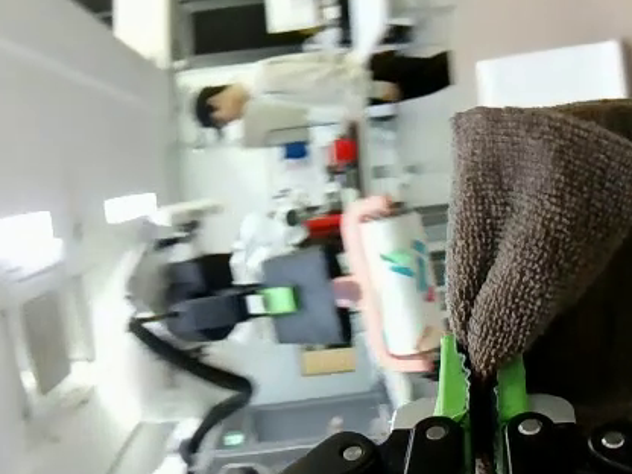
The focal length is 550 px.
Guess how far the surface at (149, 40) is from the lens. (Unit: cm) I'd estimate 527.0 centimetres.
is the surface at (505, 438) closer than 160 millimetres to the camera Yep
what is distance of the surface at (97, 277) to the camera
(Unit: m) That's 3.465 metres.
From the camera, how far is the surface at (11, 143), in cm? Somewhere near 253.8 centimetres.
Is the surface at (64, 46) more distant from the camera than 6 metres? Nope
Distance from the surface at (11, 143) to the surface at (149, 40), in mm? Straight line: 3131 millimetres.
